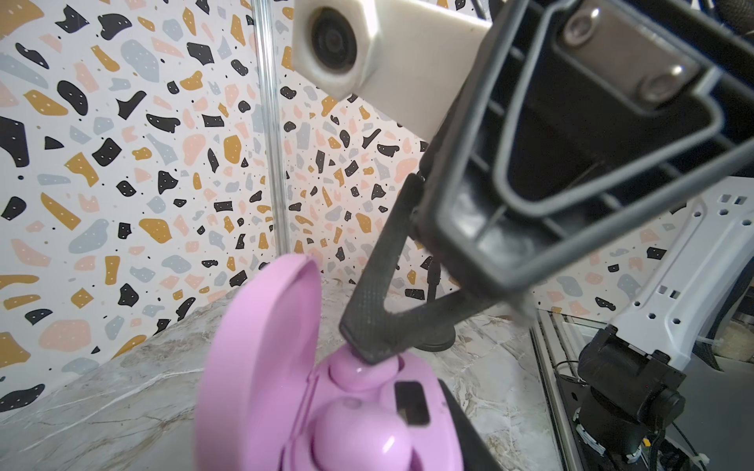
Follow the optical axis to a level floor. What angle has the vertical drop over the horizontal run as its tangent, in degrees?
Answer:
17
